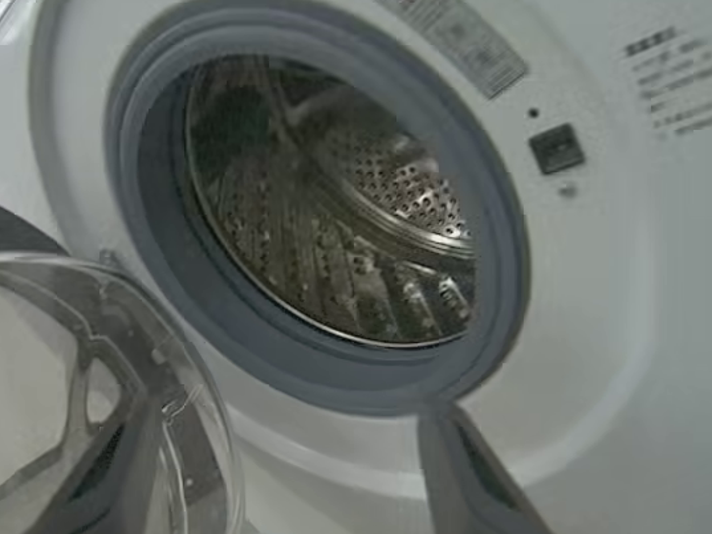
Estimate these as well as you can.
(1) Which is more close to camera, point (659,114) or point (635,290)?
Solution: point (659,114)
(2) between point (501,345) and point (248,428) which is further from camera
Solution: point (248,428)
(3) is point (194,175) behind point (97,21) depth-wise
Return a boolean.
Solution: true
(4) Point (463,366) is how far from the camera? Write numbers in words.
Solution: forty-five centimetres
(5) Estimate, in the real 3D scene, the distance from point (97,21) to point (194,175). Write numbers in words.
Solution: sixteen centimetres
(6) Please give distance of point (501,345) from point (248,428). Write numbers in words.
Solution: twenty-eight centimetres
